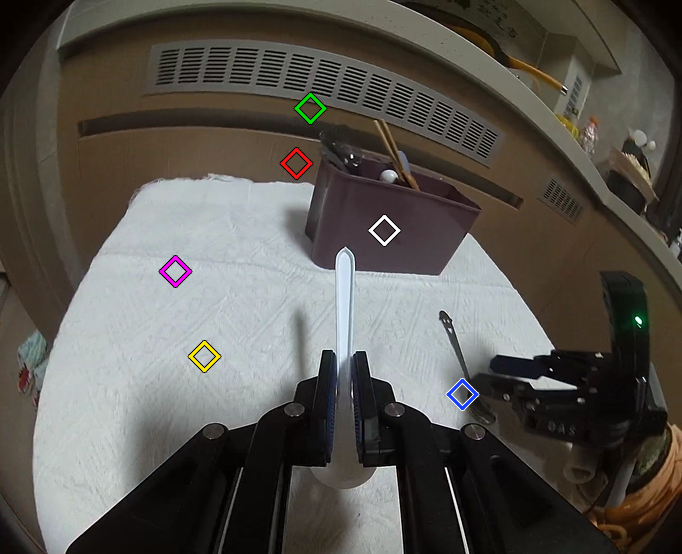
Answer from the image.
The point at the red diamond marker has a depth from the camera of 35.9 cm.
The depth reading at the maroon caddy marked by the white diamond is 25.6 cm.
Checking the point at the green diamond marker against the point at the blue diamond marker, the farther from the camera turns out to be the point at the green diamond marker.
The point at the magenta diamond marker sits 20.8 cm from the camera.
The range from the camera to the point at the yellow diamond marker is 16.4 cm.
